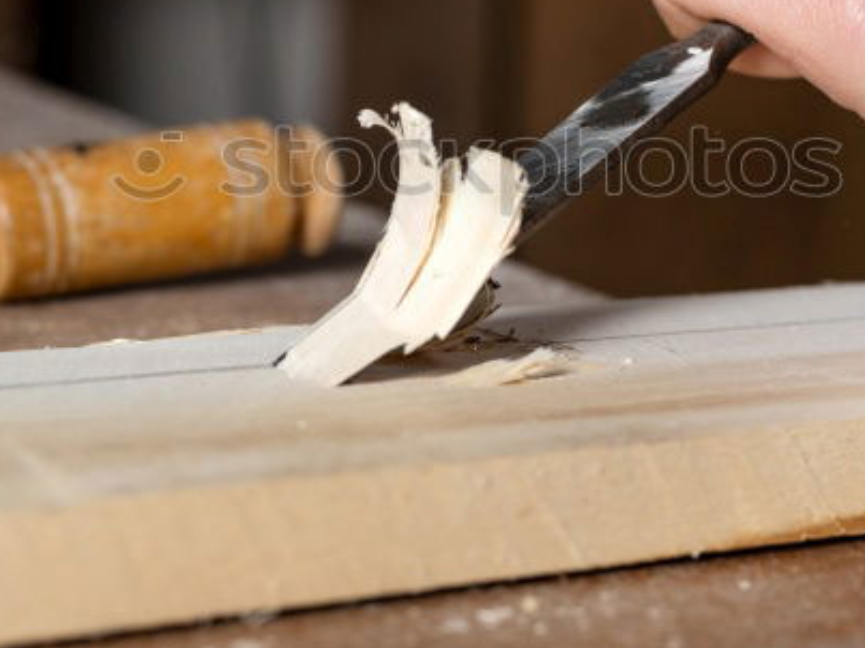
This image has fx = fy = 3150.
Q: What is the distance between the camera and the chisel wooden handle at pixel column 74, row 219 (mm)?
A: 604 millimetres
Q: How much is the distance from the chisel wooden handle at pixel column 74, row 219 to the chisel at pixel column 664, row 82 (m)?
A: 0.118 metres
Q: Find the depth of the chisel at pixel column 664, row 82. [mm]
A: 576 millimetres
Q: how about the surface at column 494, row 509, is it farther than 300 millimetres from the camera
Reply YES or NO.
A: YES
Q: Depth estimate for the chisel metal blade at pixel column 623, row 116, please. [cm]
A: 56.7 centimetres
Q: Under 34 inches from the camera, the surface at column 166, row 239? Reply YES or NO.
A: YES
